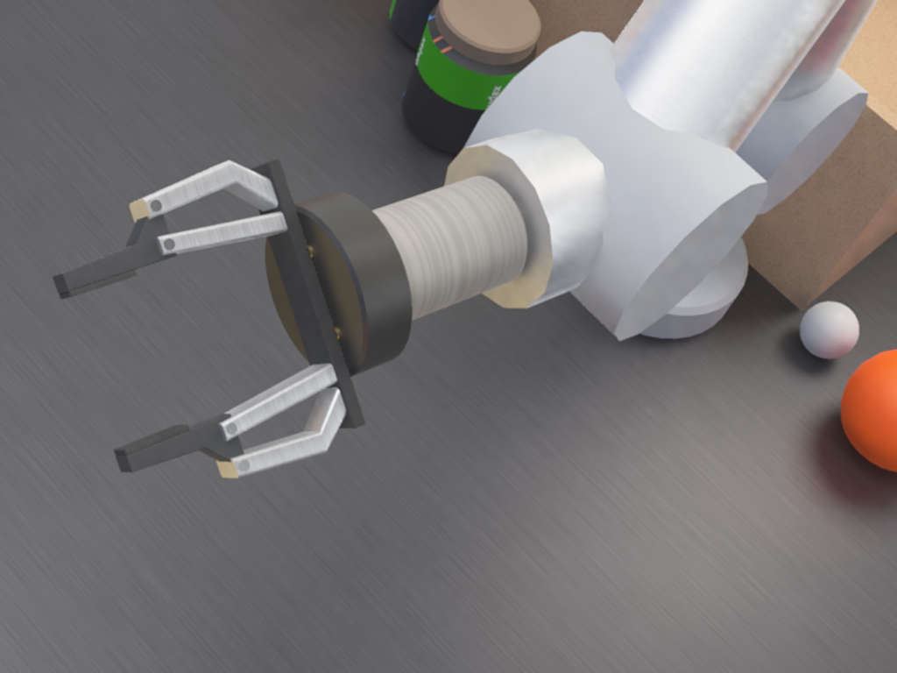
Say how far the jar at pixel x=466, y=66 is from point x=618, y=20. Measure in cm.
around 13.3 cm
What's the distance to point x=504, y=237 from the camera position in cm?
around 59.4 cm
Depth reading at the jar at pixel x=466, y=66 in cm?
around 94.9 cm
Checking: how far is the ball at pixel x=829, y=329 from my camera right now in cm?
around 96.9 cm
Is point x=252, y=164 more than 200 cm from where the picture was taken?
no
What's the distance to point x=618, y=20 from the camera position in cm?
around 101.2 cm
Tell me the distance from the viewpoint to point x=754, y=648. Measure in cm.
around 84.9 cm
